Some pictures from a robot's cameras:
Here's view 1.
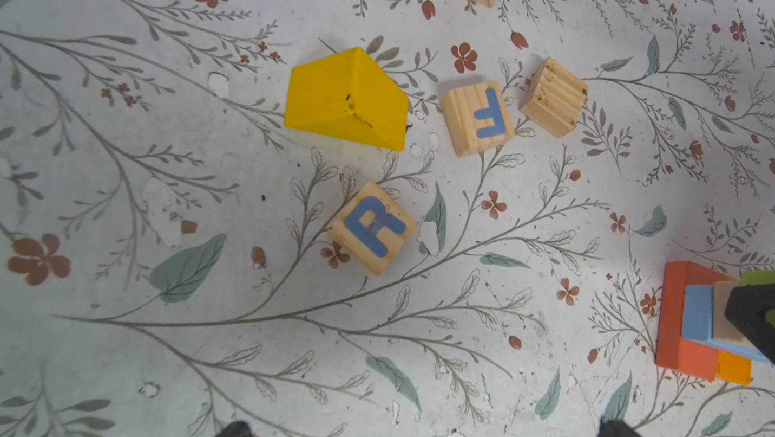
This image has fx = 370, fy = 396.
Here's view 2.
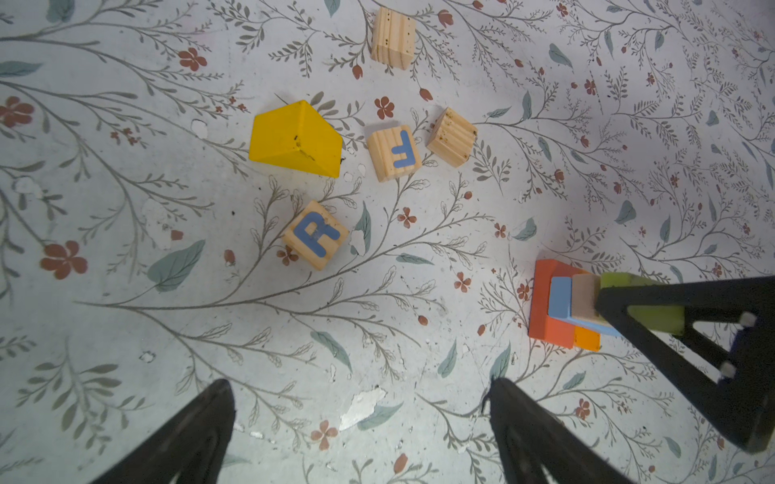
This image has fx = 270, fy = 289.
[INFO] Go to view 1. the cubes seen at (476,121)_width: 32 mm.
